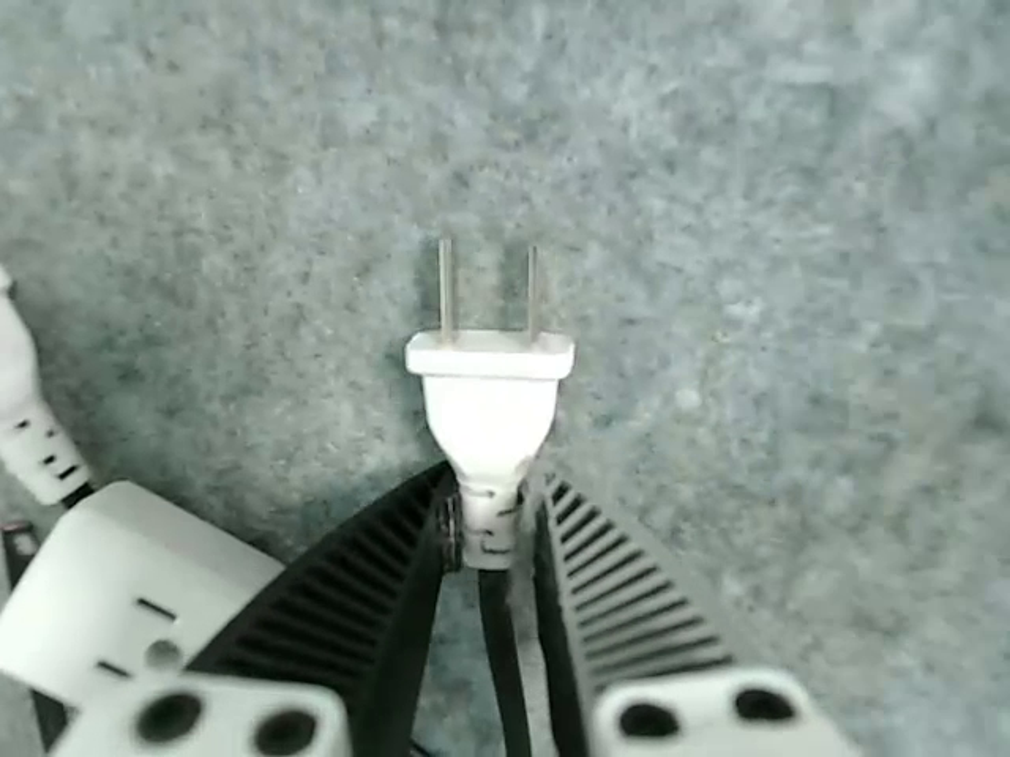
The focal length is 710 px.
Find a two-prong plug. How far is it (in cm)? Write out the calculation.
Location: (485, 395)
Endpoints: (422, 382), (551, 423)
Apparent size = sqrt((551 - 422)**2 + (423 - 382)**2) = 135 px
Actual size ~ 2.2 cm
Depth = focal length * actual size / apparent size = 710 * 2.2 / 135 = 11.6 cm
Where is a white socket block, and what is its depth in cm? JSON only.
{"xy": [95, 609], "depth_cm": 11.9}
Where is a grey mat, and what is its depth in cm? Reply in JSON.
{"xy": [758, 190], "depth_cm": 11.4}
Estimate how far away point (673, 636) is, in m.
0.086
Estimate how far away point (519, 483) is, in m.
0.122
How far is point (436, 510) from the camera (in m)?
0.116
